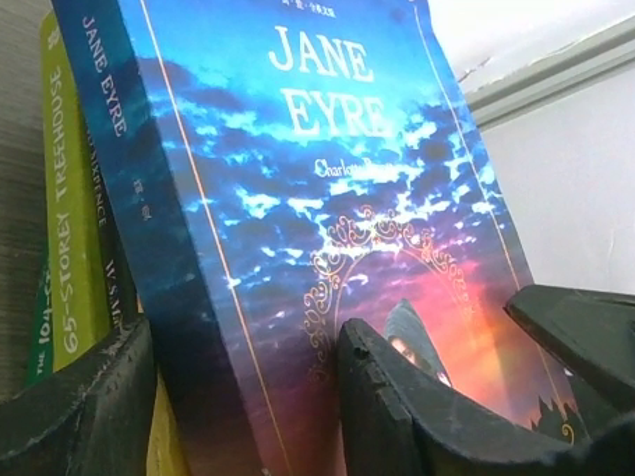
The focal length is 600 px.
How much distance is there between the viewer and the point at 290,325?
135mm

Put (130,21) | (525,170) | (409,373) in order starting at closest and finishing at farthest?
1. (409,373)
2. (130,21)
3. (525,170)

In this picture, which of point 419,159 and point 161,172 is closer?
point 161,172

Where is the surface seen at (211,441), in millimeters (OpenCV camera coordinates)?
(-22, 42, 121)

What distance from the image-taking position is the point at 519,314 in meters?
0.199

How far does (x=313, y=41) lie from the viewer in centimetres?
17.6

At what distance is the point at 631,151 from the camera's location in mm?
533

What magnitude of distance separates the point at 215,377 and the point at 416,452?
61 mm

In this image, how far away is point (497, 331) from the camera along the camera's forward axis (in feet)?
0.655

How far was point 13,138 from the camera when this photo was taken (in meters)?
0.228

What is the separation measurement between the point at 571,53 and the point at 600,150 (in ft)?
0.287

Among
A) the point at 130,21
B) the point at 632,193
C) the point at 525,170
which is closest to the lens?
the point at 130,21

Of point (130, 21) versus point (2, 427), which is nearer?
point (2, 427)

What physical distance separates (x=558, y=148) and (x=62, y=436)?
566 millimetres

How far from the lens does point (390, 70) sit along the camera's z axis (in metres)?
0.200

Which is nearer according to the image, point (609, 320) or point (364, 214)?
point (364, 214)

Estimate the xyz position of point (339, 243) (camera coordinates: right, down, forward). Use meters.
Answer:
(0.005, 0.002, 0.156)

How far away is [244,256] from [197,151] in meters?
0.025

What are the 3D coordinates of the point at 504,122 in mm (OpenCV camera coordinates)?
(177, -111, 607)

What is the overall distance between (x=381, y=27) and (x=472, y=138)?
5.2 centimetres

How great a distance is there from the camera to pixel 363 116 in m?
0.182

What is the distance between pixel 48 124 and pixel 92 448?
14.9cm

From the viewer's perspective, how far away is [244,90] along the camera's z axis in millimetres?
148
